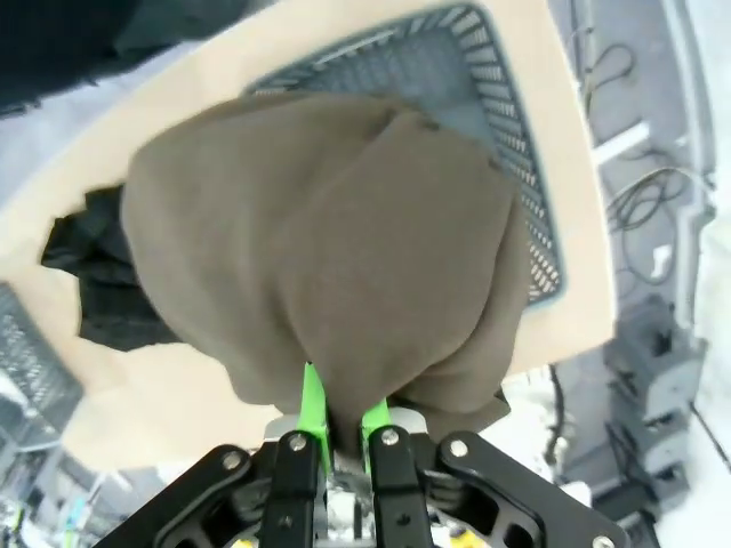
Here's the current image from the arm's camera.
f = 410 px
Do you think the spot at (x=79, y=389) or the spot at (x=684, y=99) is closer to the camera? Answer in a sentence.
The nearer one is the spot at (x=79, y=389).
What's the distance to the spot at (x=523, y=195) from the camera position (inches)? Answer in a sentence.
It's 16.4 in away.
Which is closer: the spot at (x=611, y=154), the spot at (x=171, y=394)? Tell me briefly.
The spot at (x=171, y=394).
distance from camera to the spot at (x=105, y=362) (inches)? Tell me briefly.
Looks like 24.7 in.
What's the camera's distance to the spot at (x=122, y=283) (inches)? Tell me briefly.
About 17.9 in.
